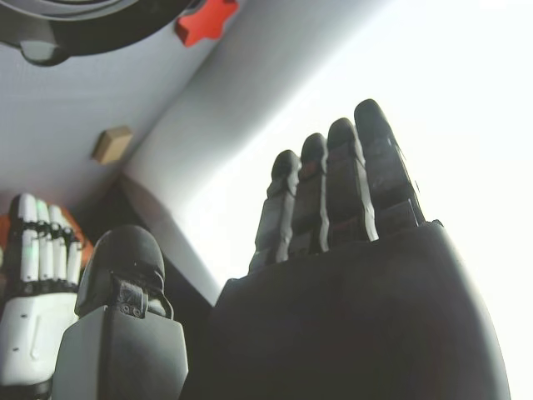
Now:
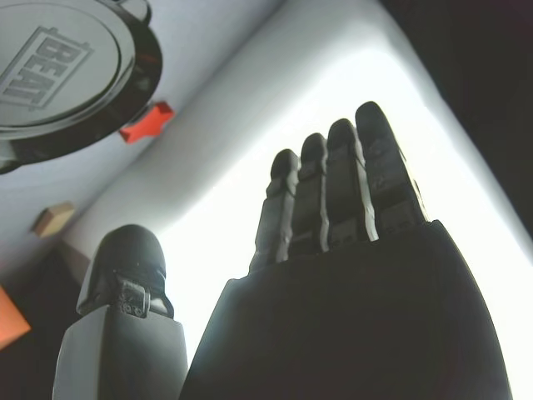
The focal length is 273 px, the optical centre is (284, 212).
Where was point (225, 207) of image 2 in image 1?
[291, 134]
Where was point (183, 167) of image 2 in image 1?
[245, 85]
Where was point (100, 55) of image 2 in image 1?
out of view
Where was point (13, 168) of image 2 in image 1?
[63, 59]
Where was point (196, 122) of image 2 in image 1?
[262, 22]
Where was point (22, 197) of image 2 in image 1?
[78, 111]
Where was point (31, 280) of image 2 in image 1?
[97, 212]
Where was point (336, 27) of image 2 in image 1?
out of view
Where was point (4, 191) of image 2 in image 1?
[58, 100]
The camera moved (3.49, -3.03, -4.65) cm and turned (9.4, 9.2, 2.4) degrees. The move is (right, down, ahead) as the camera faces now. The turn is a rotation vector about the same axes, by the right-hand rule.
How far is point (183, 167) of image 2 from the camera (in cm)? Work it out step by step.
Match in image 1: (245, 85)
Lens distortion: small
Corrected for the turn = (245, 85) rotated by (-9.4, -9.2, -2.4) degrees = (198, 135)
Disparity in y = 135 - 167 = -32 px
Pixels from centre = 135 - 212 = -77 px
Depth = (focal length · move down - pixels from centre · move ahead) / disparity = (273 · (-3.03) - (-77) · (-4.65)) / (-32) = (-827.19 - 358.05) / (-32) = -1185.24 / (-32) = 37.0 cm
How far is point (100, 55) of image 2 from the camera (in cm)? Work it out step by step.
Match in image 1: out of view, so can't triangulate
Depth ≈ 19.1 cm
